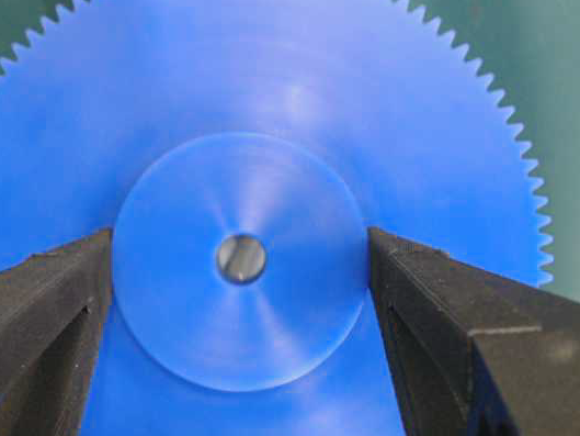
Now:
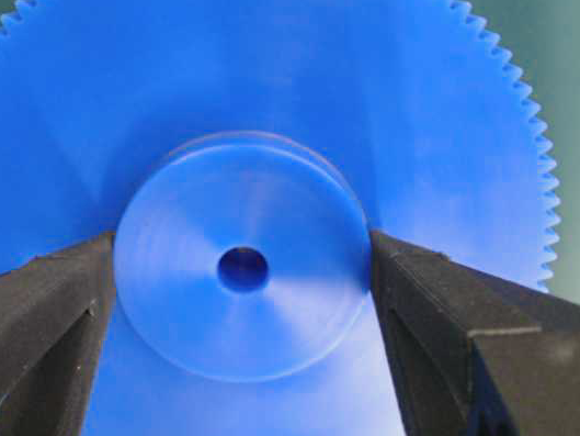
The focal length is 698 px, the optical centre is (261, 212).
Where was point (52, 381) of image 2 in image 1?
on the gripper
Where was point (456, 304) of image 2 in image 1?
on the gripper
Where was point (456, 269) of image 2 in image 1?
on the gripper
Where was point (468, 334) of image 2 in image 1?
on the gripper
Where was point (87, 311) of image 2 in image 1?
on the gripper
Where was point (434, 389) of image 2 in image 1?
on the gripper
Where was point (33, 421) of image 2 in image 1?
on the gripper
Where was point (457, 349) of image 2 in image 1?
on the gripper
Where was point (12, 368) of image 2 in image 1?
on the gripper
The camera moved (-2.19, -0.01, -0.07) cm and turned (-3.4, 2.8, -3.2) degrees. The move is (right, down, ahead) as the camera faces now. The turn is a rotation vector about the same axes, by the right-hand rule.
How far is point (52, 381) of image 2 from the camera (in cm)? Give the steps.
In image 1: it moves with the camera, so can't triangulate
Depth: about 13.3 cm
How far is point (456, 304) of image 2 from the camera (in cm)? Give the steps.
In image 1: it moves with the camera, so can't triangulate
Depth: about 10.9 cm
